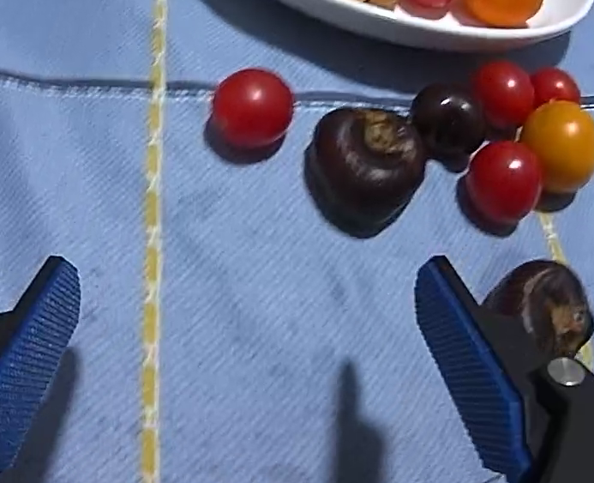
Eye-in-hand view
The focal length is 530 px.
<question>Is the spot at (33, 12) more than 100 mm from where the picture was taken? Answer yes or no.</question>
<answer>Yes.</answer>
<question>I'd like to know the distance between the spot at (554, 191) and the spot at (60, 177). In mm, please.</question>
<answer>Approximately 195 mm.</answer>
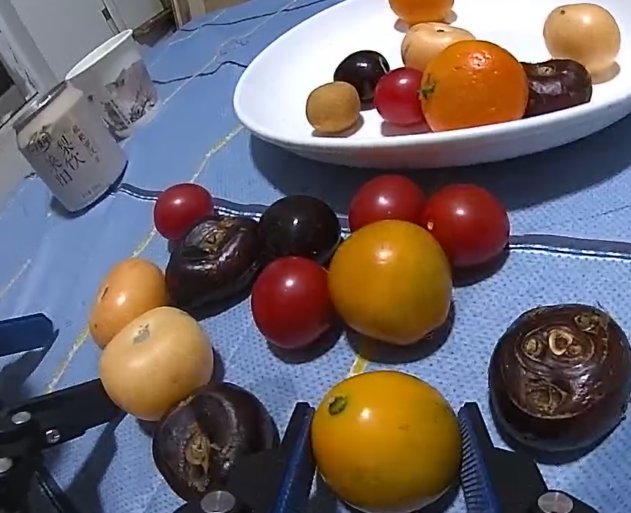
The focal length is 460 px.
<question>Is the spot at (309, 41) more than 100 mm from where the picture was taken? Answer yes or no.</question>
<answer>Yes.</answer>
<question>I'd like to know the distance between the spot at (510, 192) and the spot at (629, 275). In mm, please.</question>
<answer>Approximately 61 mm.</answer>
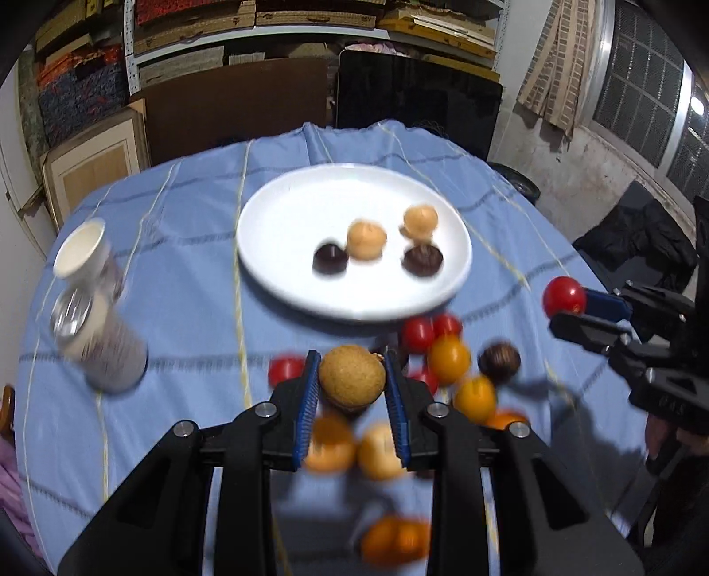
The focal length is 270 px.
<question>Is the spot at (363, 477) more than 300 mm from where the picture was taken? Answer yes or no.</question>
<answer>No.</answer>
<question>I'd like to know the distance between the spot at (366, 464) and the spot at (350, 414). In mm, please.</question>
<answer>Approximately 41 mm.</answer>
